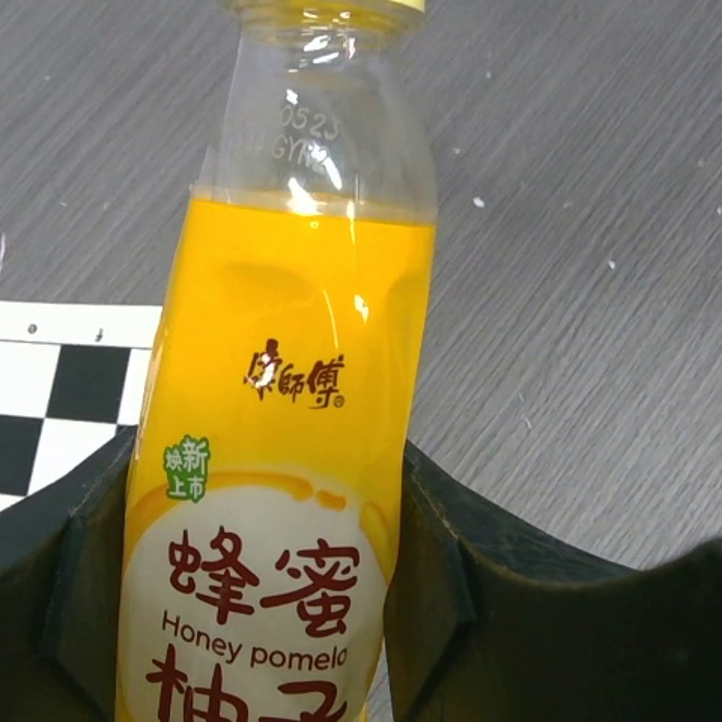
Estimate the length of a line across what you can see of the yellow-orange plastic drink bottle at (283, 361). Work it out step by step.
Real span ≈ 3.9 cm
Edges: (154, 346), (415, 378)
Span in the image = √((415 − 154)² + (378 − 346)²) = 263 px
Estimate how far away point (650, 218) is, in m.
0.274
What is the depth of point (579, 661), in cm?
5.3
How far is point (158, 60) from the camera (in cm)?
35.8
